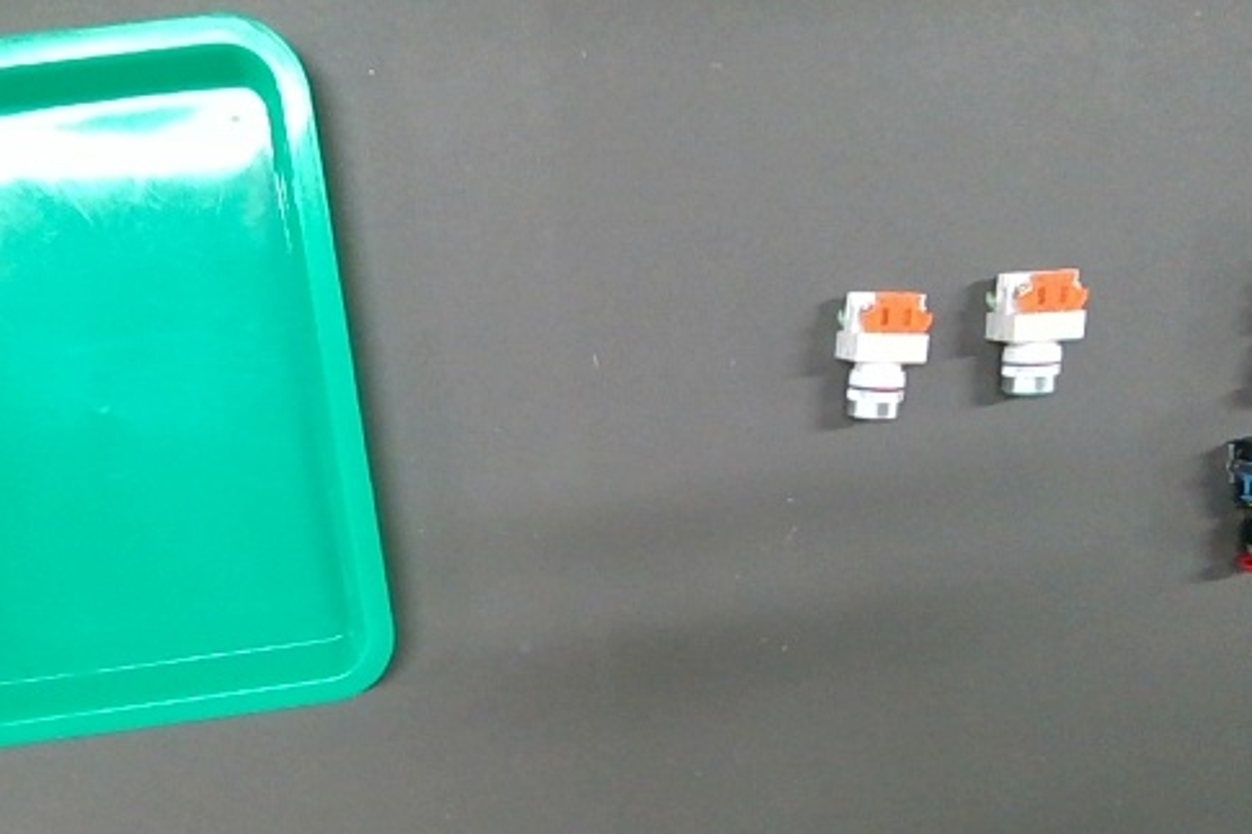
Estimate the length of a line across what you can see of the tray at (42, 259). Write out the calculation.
Real size ≈ 33.3 cm
Opposite edges: (1, 39), (107, 728)
Size in the image = √((107 - 1)² + (728 - 39)²) = 697 px
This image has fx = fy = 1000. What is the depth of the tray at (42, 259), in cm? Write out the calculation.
Distance = focal length × real size / size in the image = 1000 × 33.3 / 697 = 47.8 cm
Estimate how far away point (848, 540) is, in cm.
55.5
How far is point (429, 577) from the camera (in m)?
0.544
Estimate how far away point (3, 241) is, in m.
0.481
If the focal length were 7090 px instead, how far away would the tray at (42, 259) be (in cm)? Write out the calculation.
Distance = focal length × real size / size in the image = 7090 × 33.3 / 697 = 338.7 cm
